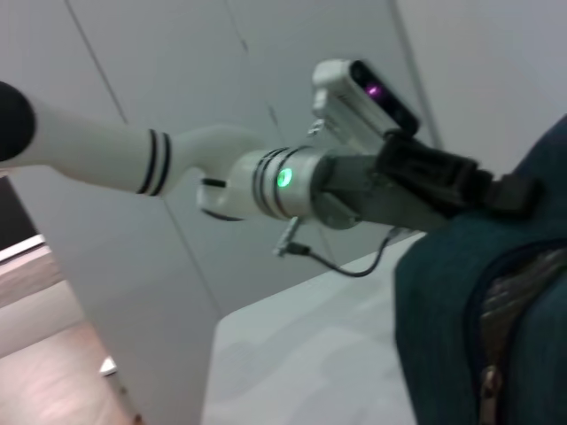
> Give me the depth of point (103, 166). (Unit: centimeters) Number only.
41.2
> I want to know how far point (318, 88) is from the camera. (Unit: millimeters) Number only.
394
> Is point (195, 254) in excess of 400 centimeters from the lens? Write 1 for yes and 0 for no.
0
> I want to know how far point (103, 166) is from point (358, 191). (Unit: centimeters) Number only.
20.8
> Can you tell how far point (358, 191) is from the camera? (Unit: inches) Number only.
12.4
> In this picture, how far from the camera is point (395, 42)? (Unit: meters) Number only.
1.324
